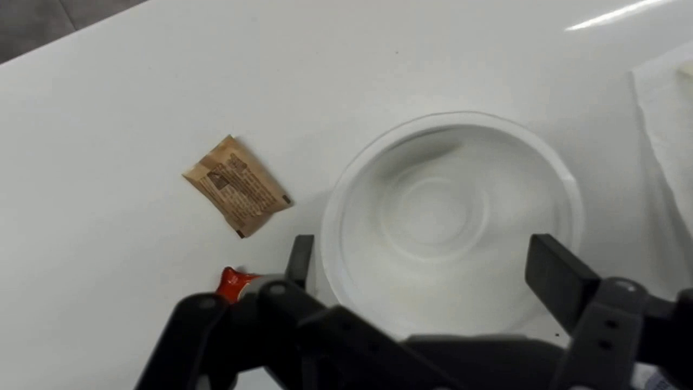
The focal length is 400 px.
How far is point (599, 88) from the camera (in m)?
0.26
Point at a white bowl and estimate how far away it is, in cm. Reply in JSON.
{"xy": [458, 184], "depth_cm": 28.2}
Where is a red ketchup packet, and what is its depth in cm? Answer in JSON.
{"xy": [236, 279], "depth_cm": 29.9}
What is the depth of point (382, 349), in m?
0.08
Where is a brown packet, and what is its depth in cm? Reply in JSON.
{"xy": [229, 176], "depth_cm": 27.3}
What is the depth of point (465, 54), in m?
0.25
